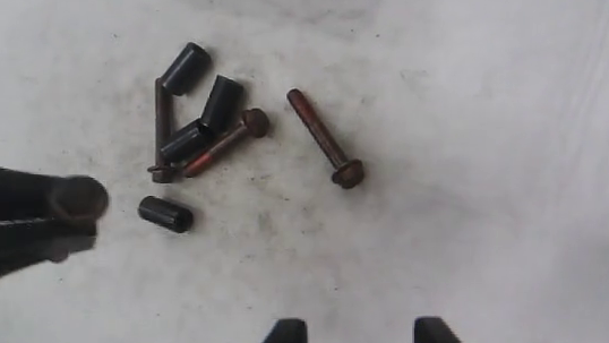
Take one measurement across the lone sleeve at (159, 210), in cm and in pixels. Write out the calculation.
True span ≈ 3.9 cm
Edges: (140, 202), (192, 224)
Span in pixels = sqrt((192 - 140)^2 + (224 - 202)^2) = 56 px
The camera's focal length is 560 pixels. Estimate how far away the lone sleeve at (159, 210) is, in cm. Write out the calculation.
Distance = focal length * true span / span in pixels = 560 * 3.9 / 56 = 39.0 cm
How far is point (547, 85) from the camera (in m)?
0.294
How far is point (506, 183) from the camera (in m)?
0.301
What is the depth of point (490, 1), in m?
0.308
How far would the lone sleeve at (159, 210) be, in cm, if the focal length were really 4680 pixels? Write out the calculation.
Distance = focal length * true span / span in pixels = 4680 * 3.9 / 56 = 325.9 cm
